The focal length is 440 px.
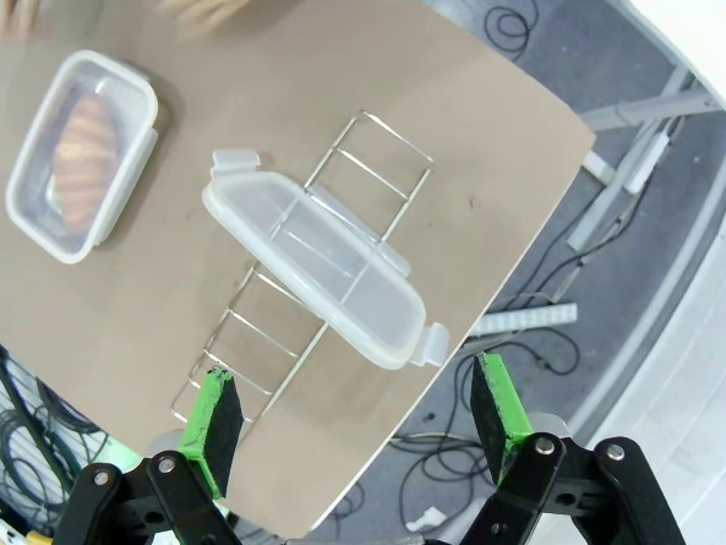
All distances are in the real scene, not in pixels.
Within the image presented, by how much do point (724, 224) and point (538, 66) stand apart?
3.334ft

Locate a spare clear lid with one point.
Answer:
(323, 271)

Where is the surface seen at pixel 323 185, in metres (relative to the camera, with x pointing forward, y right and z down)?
(0.427, -0.038, -0.085)

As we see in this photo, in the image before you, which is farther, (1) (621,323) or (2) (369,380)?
(1) (621,323)

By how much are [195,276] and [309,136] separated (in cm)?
18.4

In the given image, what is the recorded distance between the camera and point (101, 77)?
40.2cm

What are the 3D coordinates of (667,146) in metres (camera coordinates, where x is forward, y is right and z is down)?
(1.358, 1.152, -0.483)

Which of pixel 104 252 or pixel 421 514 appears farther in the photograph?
pixel 421 514

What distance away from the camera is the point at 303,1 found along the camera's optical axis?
0.399 m

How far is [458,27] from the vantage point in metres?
0.404

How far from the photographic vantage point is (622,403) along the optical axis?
1.506 m

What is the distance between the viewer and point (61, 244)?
418 mm

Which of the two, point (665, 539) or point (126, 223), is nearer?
point (665, 539)

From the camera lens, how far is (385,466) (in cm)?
151.1

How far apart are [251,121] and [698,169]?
1.734 m

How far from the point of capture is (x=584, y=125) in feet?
1.356

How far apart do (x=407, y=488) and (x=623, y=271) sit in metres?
1.137

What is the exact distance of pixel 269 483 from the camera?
1.562 ft
